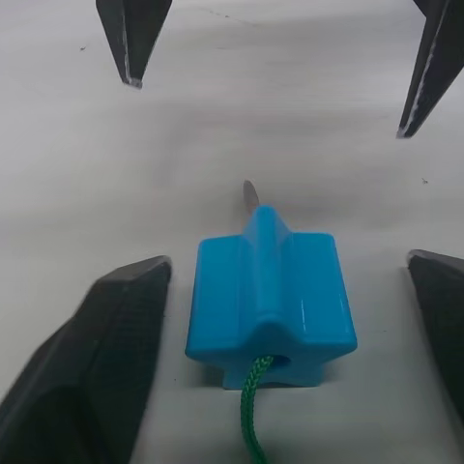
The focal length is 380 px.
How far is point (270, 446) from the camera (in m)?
0.078
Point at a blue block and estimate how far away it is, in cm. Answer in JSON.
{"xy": [271, 301], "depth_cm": 6.7}
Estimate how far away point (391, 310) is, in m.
0.096
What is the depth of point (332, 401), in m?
0.084
